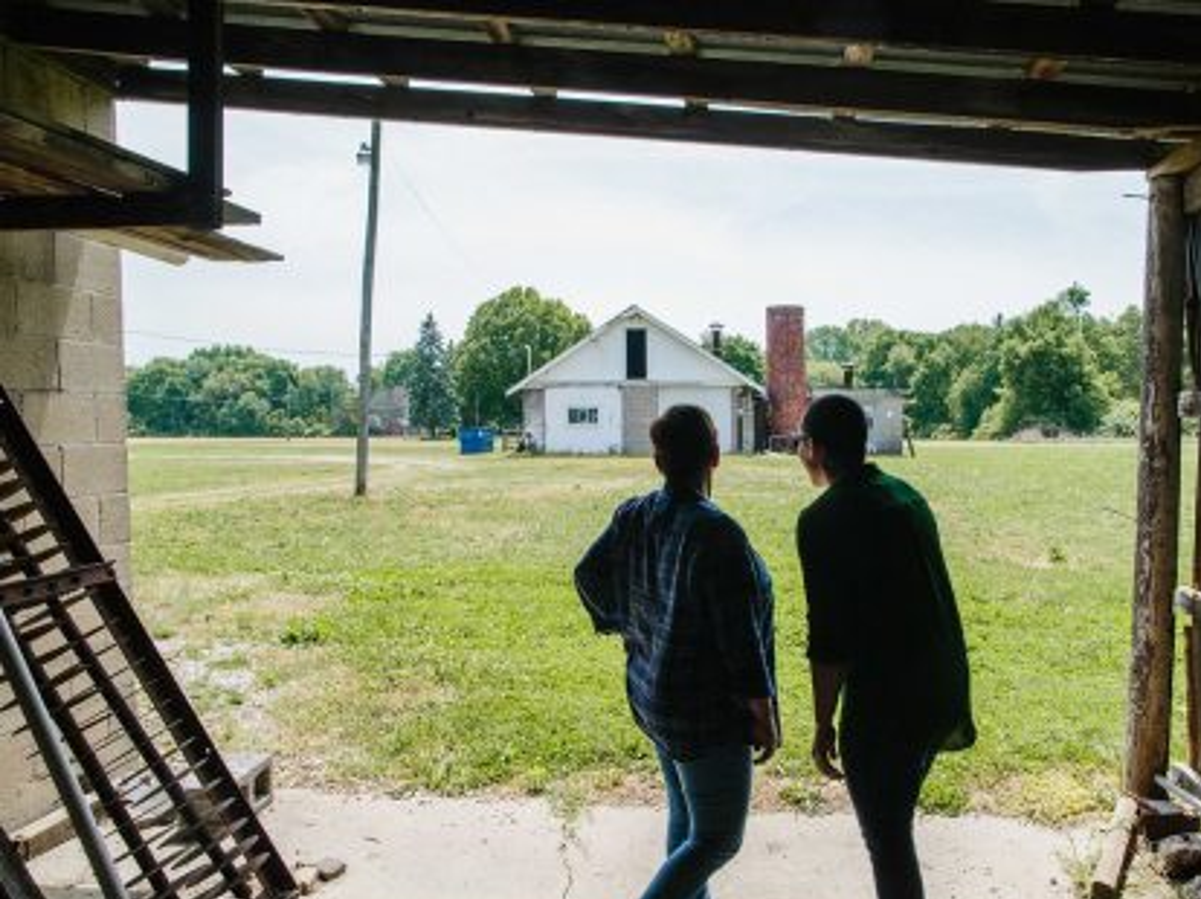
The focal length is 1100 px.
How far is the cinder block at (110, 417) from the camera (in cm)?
549.4
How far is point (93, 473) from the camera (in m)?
5.328
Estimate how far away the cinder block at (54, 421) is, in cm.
511.3
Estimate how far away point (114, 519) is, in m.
5.469
